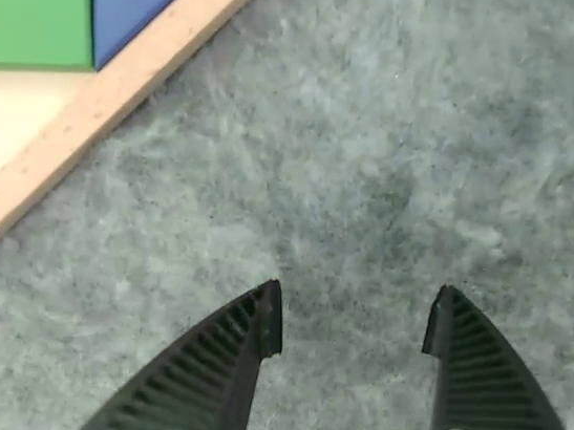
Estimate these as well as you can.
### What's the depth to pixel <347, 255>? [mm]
139 mm.

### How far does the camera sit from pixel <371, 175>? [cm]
13.7 cm.

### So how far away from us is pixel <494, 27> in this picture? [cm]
13.3 cm.

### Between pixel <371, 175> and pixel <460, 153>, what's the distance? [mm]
26 mm.

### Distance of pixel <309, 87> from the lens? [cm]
13.4 cm.

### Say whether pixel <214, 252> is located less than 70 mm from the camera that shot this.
No.

